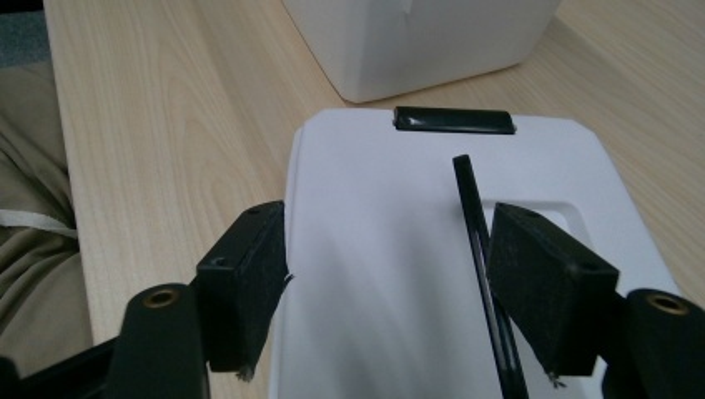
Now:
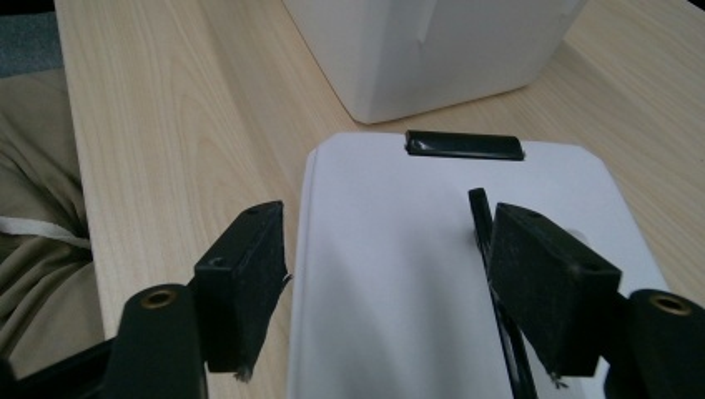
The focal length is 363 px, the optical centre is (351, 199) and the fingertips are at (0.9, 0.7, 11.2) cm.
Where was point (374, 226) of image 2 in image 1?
[361, 202]
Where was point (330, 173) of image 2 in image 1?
[315, 149]
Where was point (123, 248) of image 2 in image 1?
[108, 232]
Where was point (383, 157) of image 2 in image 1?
[370, 133]
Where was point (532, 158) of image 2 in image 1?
[523, 132]
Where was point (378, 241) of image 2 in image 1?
[364, 217]
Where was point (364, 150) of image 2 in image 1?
[351, 126]
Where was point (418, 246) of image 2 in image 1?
[404, 222]
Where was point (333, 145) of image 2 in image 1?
[320, 122]
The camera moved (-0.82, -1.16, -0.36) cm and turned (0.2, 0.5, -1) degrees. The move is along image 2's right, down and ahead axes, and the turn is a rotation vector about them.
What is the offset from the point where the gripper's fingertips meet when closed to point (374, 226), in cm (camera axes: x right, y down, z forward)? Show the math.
Match in image 1: (361, 202)
Lens distortion: small
With the camera's turn undone = (361, 202) rotated by (-0.2, -0.5, 1) degrees = (358, 203)
Disparity in y = 203 - 226 = -23 px
Pixels from centre = 203 - 199 = 4 px
Depth = (focal length * move down - pixels from centre * move ahead) / disparity = (363 * (-1.16) - 4 * (-0.36)) / (-23) = (-421.08 - (-1.44)) / (-23) = -419.64 / (-23) = 18.2 cm
Right of the camera = (x - centre x) * depth / focal length = (374 - 351) * 18.2 / 363 = 1.2 cm
Down from the camera = (y - centre y) * depth / focal length = (226 - 199) * 18.2 / 363 = 1.4 cm
Offset = (right, down, depth) - fingertips = (1.2, 1.4, 18.2) - (0.9, 0.7, 11.2) = (0.3, 0.7, 7.0) cm
Between the fingers? no
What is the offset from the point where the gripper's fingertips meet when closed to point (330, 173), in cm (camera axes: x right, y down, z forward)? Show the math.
Match in image 1: (315, 149)
Lens distortion: small
With the camera's turn undone = (315, 149) rotated by (-0.2, -0.5, 1) degrees = (313, 150)
Disparity in y = 150 - 173 = -23 px
Pixels from centre = 150 - 199 = -49 px
Depth = (focal length * move down - pixels from centre * move ahead) / disparity = (363 * (-1.16) - (-49) * (-0.36)) / (-23) = (-421.08 - 17.64) / (-23) = -438.72 / (-23) = 19.1 cm
Right of the camera = (x - centre x) * depth / focal length = (330 - 351) * 19.1 / 363 = -1.1 cm
Down from the camera = (y - centre y) * depth / focal length = (173 - 199) * 19.1 / 363 = -1.4 cm
Offset = (right, down, depth) - fingertips = (-1.1, -1.4, 19.1) - (0.9, 0.7, 11.2) = (-2.0, -2.1, 7.9) cm
Between the fingers? no
